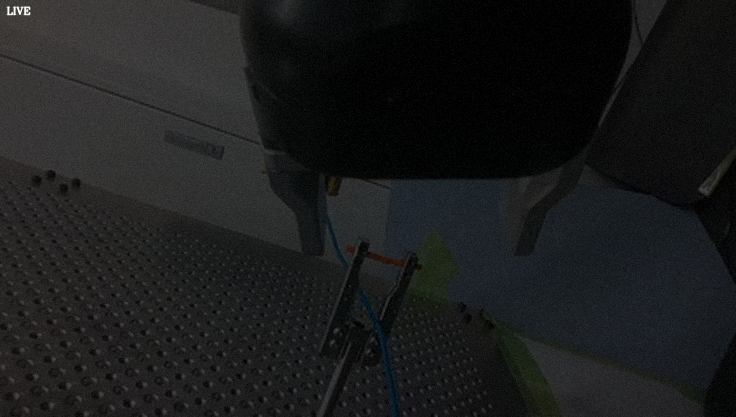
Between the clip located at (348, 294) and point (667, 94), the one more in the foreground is the clip located at (348, 294).
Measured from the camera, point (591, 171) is 128.5 centimetres away.
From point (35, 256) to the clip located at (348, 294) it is 33.9 centimetres.
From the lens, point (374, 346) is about 27.8 centimetres away.
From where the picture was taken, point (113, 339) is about 38.6 centimetres away.
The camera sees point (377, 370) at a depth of 47.1 centimetres.
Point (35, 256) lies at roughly 45.2 centimetres from the camera.
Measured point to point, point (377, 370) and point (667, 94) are 101.5 centimetres apart.
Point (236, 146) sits 108.3 centimetres from the camera.
